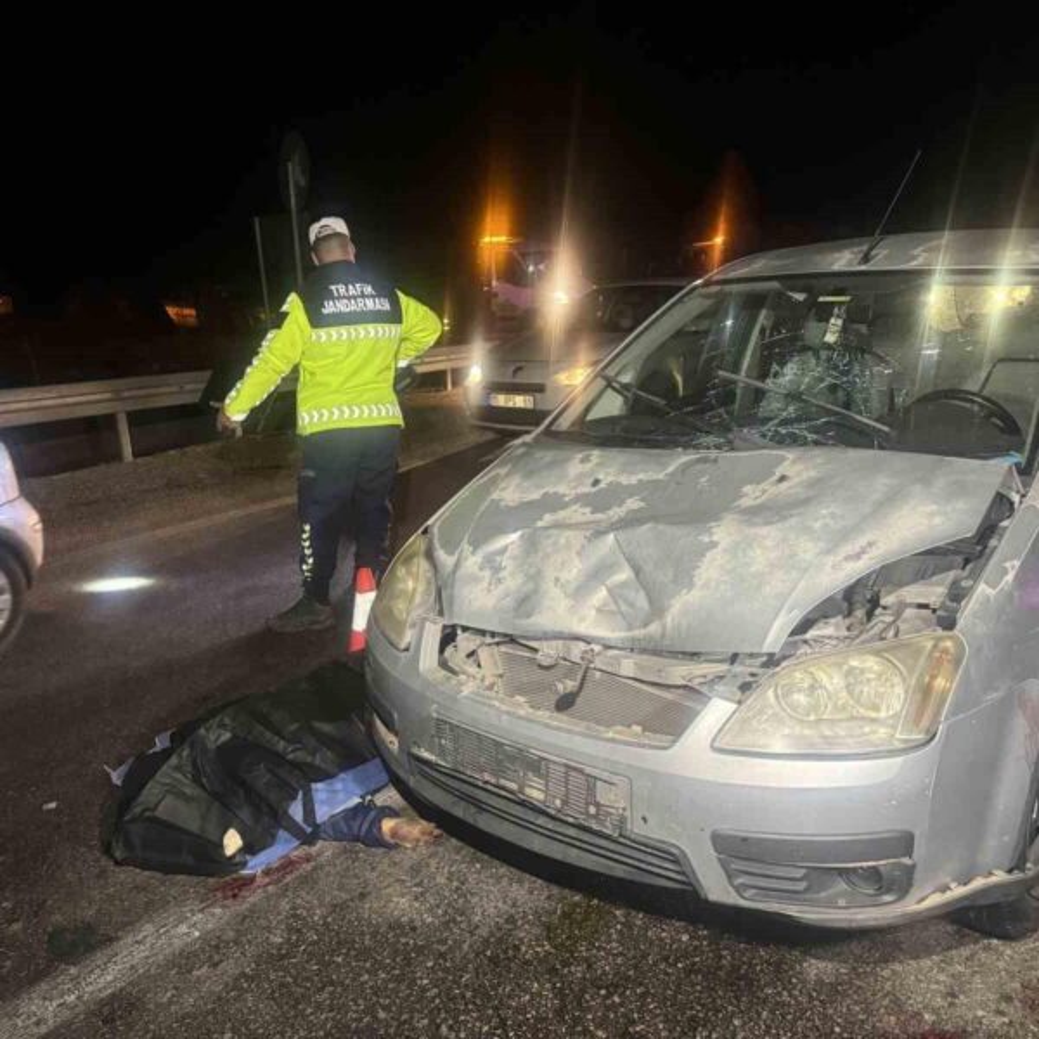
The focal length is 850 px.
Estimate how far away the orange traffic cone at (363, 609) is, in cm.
389.8
